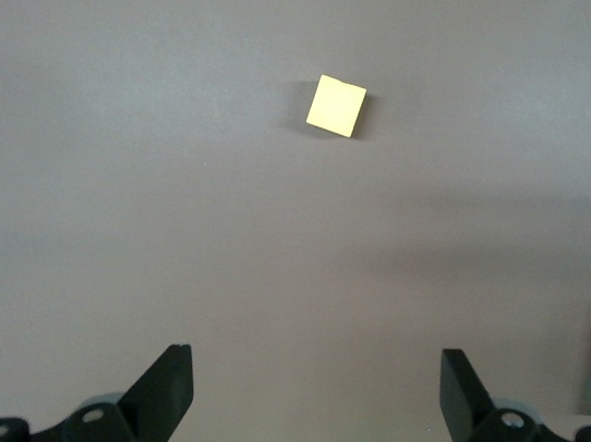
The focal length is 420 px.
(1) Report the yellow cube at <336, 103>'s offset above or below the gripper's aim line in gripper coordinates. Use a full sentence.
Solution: The up/down move of the end effector in its own frame that lines it up with the yellow cube at <336, 103> is 16.5 centimetres up.
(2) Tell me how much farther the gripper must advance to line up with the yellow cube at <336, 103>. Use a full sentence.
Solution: The approach depth from the fingertips to the yellow cube at <336, 103> is about 38.3 centimetres.
